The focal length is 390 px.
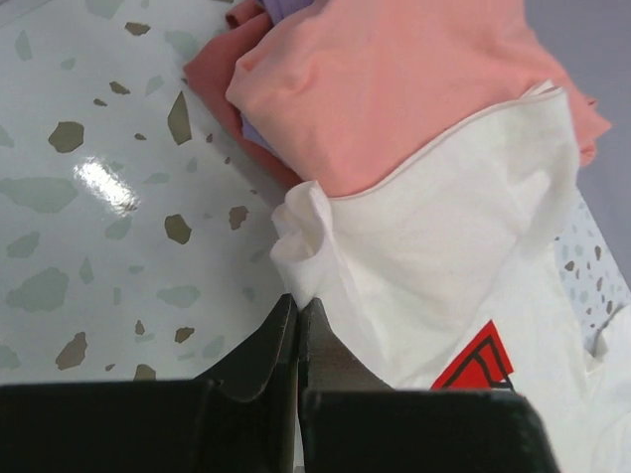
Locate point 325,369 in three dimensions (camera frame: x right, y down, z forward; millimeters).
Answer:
(2, 27, 79)

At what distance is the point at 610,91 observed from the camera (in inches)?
15.92

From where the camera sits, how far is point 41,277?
0.670ft

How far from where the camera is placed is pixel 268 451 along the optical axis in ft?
0.19

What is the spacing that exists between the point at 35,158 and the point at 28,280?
0.06 meters

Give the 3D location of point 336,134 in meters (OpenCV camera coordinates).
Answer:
(0.011, -0.053, 0.203)

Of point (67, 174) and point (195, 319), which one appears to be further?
point (195, 319)

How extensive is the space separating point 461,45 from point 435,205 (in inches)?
4.38

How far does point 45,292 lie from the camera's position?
0.20m

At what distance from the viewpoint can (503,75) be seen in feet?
0.90

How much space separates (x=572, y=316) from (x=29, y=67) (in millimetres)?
555

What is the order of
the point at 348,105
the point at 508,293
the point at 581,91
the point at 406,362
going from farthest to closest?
the point at 581,91 → the point at 508,293 → the point at 406,362 → the point at 348,105

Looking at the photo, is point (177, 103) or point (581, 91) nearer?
point (177, 103)

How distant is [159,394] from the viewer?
3.3 cm

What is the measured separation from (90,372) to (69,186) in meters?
0.10

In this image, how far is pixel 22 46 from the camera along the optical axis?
0.20m

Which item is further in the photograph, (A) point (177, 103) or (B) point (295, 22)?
(A) point (177, 103)

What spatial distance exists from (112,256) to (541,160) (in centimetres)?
29.8

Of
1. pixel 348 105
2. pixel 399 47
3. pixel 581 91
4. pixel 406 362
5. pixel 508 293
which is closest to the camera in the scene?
pixel 348 105

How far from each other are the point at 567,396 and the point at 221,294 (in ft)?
1.43

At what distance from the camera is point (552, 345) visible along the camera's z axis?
432 millimetres

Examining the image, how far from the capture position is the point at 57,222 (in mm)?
208

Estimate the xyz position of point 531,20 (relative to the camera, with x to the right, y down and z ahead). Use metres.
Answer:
(0.227, -0.228, 0.401)
